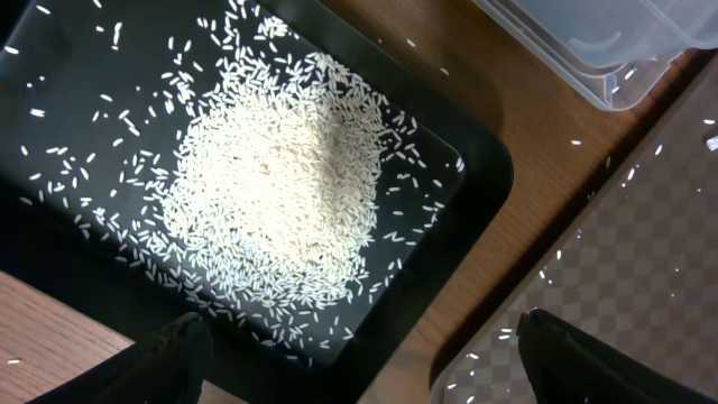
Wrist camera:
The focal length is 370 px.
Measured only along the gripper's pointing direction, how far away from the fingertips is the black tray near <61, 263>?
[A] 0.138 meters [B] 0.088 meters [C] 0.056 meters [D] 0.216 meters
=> [B] 0.088 meters
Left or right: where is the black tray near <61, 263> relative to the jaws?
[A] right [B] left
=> [B] left
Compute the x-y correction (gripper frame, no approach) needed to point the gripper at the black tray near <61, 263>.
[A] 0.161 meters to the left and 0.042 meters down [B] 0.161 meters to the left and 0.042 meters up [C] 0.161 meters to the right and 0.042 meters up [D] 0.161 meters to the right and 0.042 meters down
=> [A] 0.161 meters to the left and 0.042 meters down
